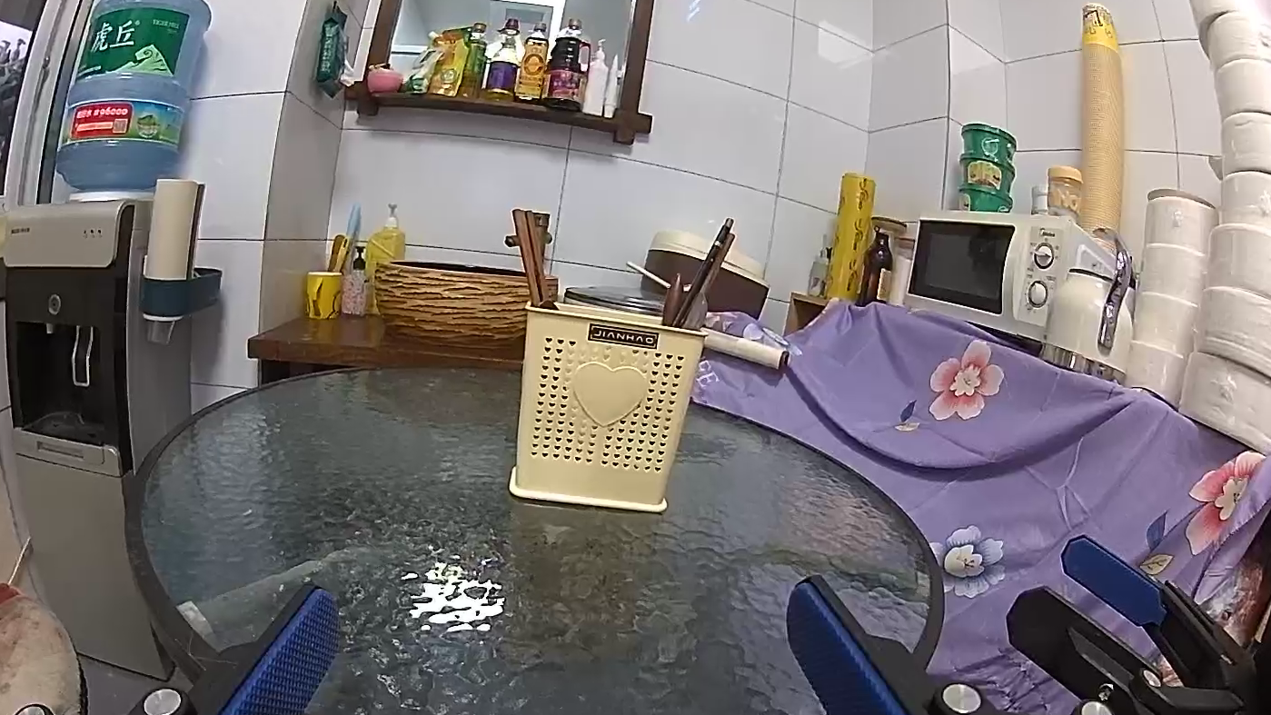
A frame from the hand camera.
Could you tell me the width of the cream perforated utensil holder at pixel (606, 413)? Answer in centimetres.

It's about 13.1 cm across.

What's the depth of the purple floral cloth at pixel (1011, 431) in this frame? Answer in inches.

Close to 26.2 in.

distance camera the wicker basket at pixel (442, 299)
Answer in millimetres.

Close to 970 mm.

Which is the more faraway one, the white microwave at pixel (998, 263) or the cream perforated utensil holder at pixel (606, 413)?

It would be the white microwave.

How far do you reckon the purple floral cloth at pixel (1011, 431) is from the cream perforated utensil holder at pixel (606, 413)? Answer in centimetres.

Straight line: 70.3 cm.

